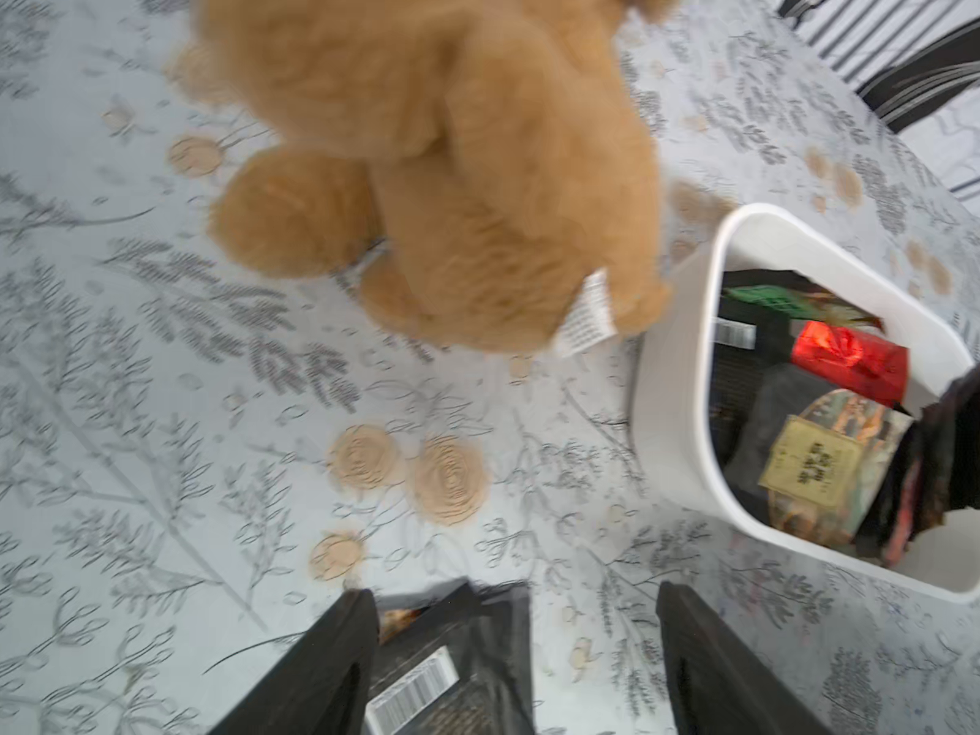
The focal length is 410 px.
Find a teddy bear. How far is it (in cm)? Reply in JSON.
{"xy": [456, 158], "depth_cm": 11.0}
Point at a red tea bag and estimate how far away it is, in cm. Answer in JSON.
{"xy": [848, 355], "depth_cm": 25.4}
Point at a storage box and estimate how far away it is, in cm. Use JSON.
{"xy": [672, 408], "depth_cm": 19.6}
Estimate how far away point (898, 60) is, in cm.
38.6
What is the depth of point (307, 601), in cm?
16.7
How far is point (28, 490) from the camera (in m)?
0.14
